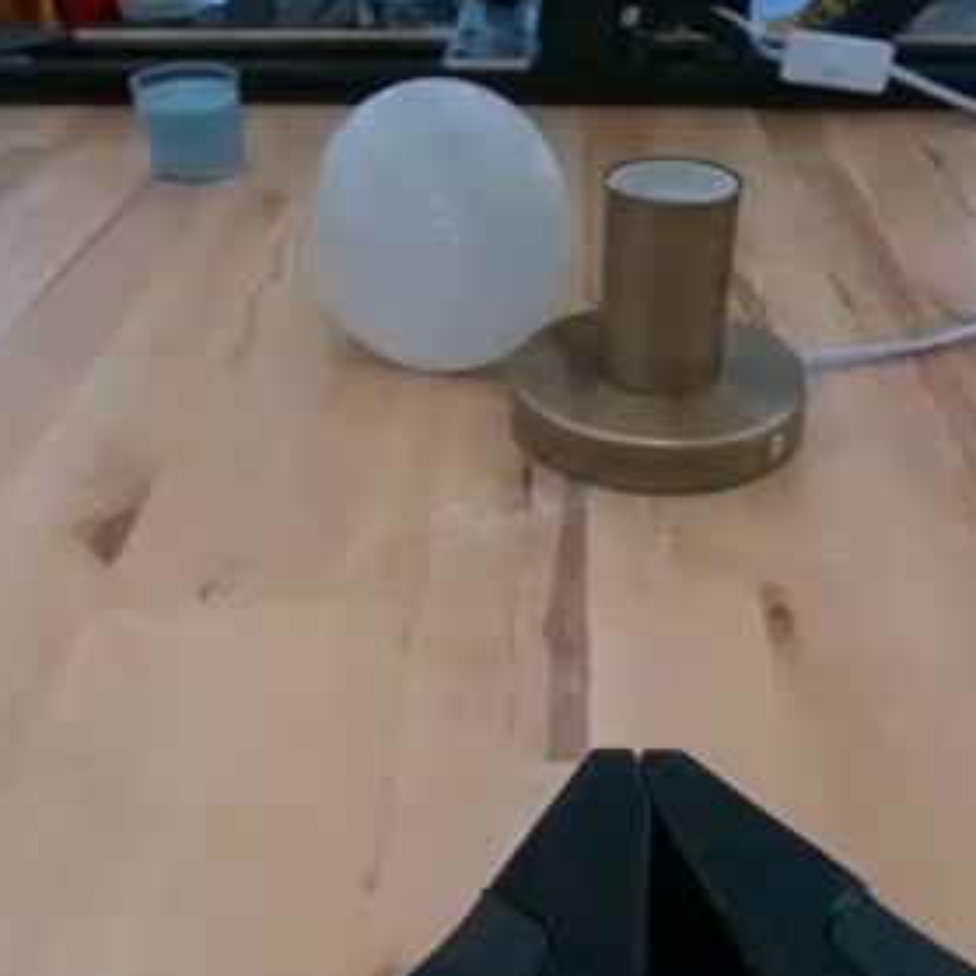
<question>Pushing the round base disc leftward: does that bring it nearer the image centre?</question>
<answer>yes</answer>
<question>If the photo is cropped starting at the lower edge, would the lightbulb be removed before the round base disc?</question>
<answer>no</answer>
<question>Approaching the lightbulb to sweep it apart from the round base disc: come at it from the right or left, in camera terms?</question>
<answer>right</answer>
